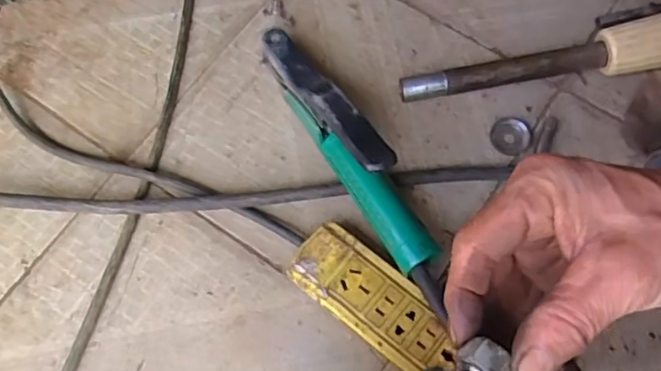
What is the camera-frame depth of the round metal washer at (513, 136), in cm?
53.9
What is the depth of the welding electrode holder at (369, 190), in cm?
48.8
